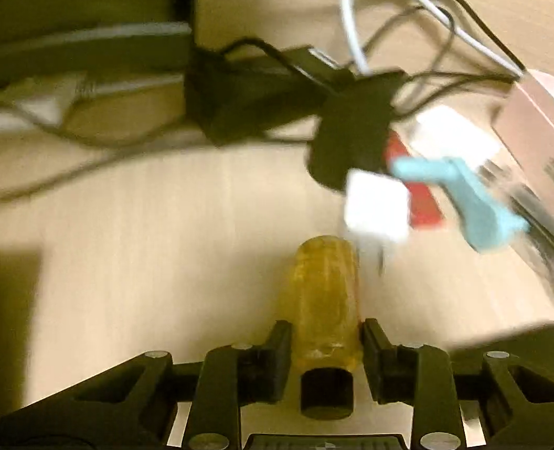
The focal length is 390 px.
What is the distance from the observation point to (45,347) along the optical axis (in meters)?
0.16

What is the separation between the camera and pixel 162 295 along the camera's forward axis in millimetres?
182

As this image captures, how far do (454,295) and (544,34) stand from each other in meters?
0.30

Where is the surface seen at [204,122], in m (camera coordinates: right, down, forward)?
(-0.046, -0.064, 0.239)

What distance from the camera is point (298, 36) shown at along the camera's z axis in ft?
0.96

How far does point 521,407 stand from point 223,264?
0.16 meters

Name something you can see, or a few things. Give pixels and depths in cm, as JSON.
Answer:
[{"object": "white plug cube", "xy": [375, 208], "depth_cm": 20.0}, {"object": "table", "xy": [166, 229], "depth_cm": 20.6}, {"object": "amber screwdriver handle", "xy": [326, 302], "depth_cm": 14.0}, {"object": "black adapter", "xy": [354, 124], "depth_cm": 20.3}]

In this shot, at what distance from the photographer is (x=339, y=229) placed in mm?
210

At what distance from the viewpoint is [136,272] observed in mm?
188

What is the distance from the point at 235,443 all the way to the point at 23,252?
0.19m

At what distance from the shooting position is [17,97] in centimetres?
23.1

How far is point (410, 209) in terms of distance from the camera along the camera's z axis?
21.9 cm

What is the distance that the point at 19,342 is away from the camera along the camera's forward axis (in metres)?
0.16

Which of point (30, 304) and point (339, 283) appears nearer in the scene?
point (339, 283)

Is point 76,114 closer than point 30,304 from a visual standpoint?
No

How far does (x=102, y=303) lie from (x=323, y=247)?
110 millimetres

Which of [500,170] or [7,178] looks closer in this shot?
[7,178]

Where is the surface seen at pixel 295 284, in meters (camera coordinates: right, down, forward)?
(0.007, 0.023, 0.154)
